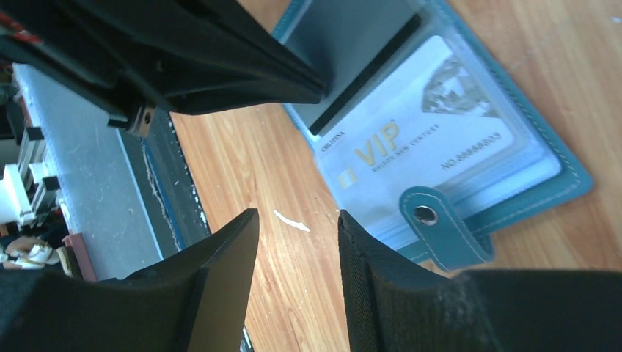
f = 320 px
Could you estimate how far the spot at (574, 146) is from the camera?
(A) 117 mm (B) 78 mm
(A)
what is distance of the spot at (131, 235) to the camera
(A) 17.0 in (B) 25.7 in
(A)
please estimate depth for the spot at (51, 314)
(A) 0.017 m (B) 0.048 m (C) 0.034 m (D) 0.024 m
(C)
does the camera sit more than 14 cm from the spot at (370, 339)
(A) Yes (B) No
(B)
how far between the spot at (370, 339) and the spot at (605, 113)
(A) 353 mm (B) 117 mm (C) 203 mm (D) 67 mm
(B)
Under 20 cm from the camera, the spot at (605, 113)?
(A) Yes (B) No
(A)
